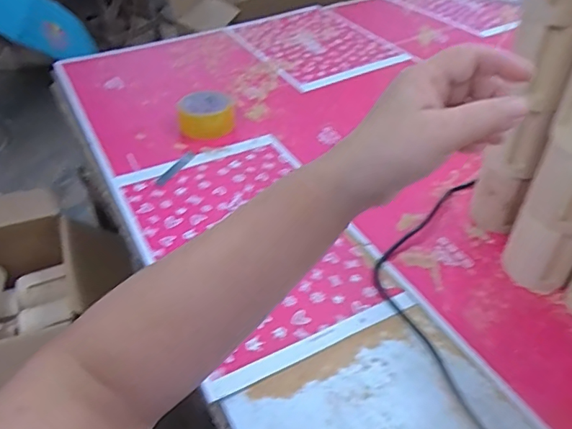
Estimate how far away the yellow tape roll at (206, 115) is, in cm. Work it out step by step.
Opposite edges: (177, 115), (235, 115)
Actual size ≈ 10.4 cm
Size in pixels = 235 - 177 = 58 px
Focal length ≈ 500 px
Distance from the camera = focal length × actual size / size in pixels = 500 × 10.4 / 58 = 89.7 cm
